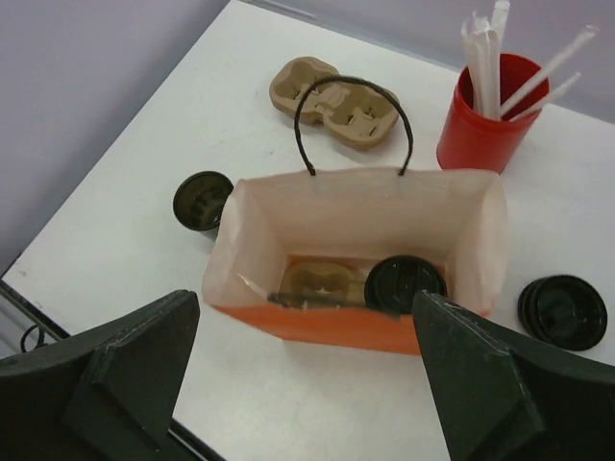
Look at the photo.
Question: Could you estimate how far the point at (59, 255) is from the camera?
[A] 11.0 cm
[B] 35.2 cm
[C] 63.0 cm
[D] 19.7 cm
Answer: [C] 63.0 cm

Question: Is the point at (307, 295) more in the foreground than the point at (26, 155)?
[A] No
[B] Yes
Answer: [B] Yes

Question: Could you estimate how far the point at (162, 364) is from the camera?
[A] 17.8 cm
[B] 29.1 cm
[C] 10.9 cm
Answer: [C] 10.9 cm

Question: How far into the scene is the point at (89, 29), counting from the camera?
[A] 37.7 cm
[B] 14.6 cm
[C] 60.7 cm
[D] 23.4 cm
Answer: [C] 60.7 cm

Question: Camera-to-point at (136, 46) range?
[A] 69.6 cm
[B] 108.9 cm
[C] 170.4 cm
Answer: [A] 69.6 cm

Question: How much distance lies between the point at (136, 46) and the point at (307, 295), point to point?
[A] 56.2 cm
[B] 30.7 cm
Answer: [A] 56.2 cm

